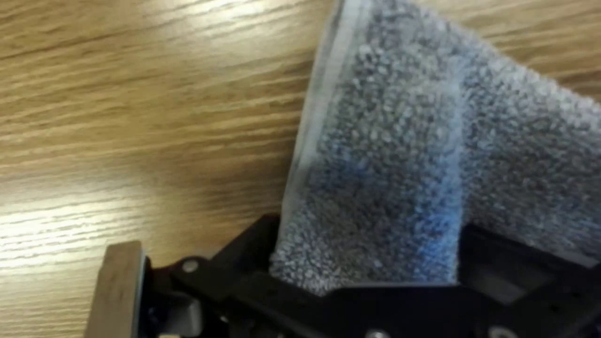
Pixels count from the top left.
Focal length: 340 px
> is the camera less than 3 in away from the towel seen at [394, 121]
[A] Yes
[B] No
B
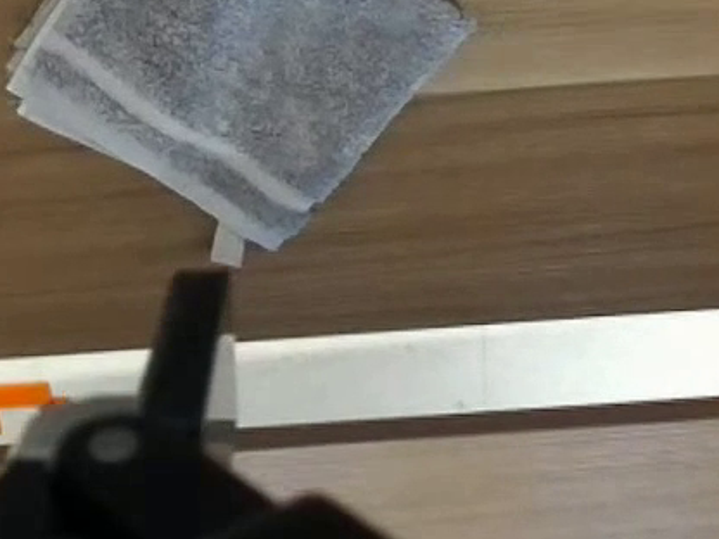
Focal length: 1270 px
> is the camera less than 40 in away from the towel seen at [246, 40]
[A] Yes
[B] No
A
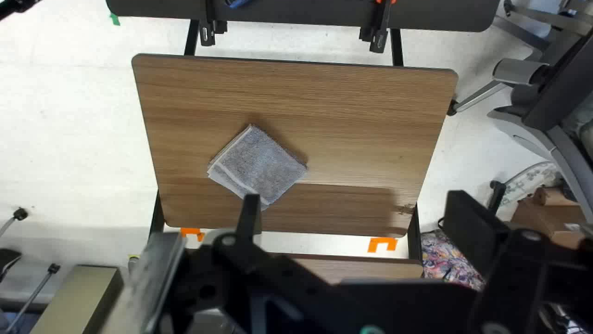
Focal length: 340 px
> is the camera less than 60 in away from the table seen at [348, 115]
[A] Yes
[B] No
A
